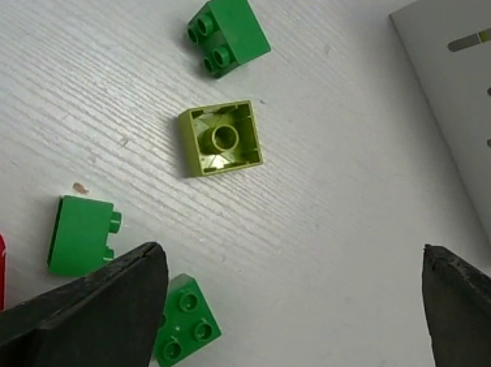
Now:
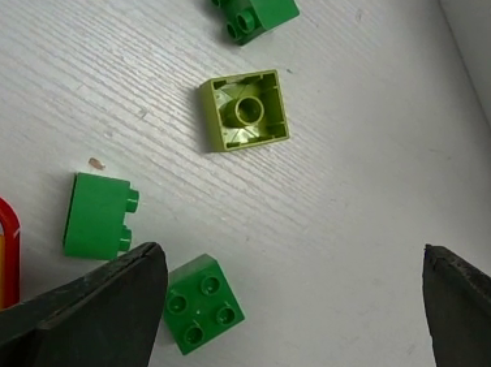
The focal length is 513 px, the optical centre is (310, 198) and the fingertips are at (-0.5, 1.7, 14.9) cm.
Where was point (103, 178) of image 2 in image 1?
[88, 201]
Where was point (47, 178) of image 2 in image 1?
[33, 203]
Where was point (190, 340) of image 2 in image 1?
[169, 355]
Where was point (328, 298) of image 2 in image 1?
[301, 315]
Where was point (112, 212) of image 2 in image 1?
[96, 233]
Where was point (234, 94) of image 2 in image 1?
[211, 123]
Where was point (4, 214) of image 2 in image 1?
out of view
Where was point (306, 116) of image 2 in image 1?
[278, 143]
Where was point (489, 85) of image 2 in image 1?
[448, 114]
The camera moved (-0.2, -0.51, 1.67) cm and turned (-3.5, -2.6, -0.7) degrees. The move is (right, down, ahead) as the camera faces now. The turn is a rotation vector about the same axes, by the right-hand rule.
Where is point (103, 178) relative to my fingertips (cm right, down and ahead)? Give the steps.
Match in image 1: (88, 201)
Lens distortion: small
Corrected for the turn = (88, 201) rotated by (3.5, 2.6, 0.7) degrees = (115, 167)
Disparity in x = 115 - 103 = 12 px
Pixels from centre = 115 - 310 = -195 px
Depth = (focal length * move right - pixels from centre * move ahead) / disparity = (513 * (-0.2) - (-195) * 1.67) / 12 = (-102.6 - (-325.65)) / 12 = 223.05 / 12 = 18.6 cm
Right of the camera = (x - centre x) * depth / focal length = (103 - 310) * 18.6 / 513 = -7.5 cm
Down from the camera = (y - centre y) * depth / focal length = (178 - 198) * 18.6 / 513 = -0.7 cm
Offset = (right, down, depth) - fingertips = (-7.5, -0.7, 18.6) - (-0.5, 1.7, 14.9) = (-7.0, -2.4, 3.7) cm
If I closed now, would that point be between the fingertips? no
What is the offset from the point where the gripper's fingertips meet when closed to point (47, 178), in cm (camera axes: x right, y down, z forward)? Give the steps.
Match in image 1: (33, 203)
Lens distortion: small
Corrected for the turn = (33, 203) rotated by (3.5, 2.6, 0.7) degrees = (62, 169)
Disparity in x = 62 - 47 = 15 px
Pixels from centre = 62 - 310 = -248 px
Depth = (focal length * move right - pixels from centre * move ahead) / disparity = (513 * (-0.2) - (-248) * 1.67) / 15 = (-102.6 - (-414.16)) / 15 = 311.56 / 15 = 20.8 cm
Right of the camera = (x - centre x) * depth / focal length = (47 - 310) * 20.8 / 513 = -10.7 cm
Down from the camera = (y - centre y) * depth / focal length = (178 - 198) * 20.8 / 513 = -0.8 cm
Offset = (right, down, depth) - fingertips = (-10.7, -0.8, 20.8) - (-0.5, 1.7, 14.9) = (-10.2, -2.5, 5.9) cm
If I closed now, would that point be between the fingertips? no
